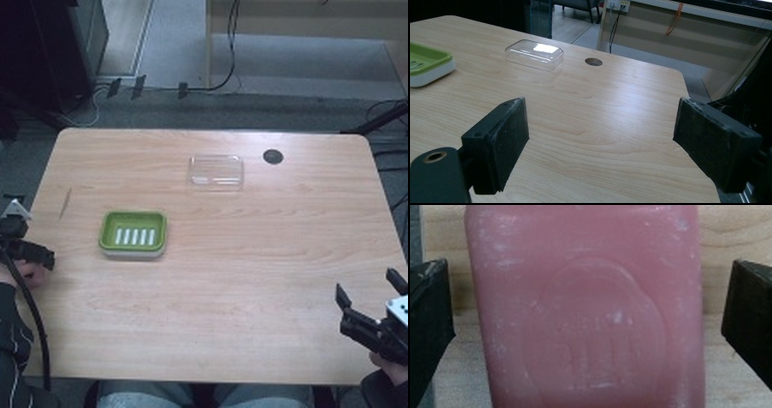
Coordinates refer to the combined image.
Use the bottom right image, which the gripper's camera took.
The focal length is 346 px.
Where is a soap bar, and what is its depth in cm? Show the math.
Pixel: (585, 327)
Endpoints: (480, 327), (700, 314)
Apparent span = √((700 - 480)² + (327 - 314)²) = 220 px
True span ≈ 4.8 cm
Distance = focal length · true span / apparent span = 346 · 4.8 / 220 = 7.5 cm
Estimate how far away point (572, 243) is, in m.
0.072
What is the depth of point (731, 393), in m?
0.110
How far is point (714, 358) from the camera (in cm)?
10.8
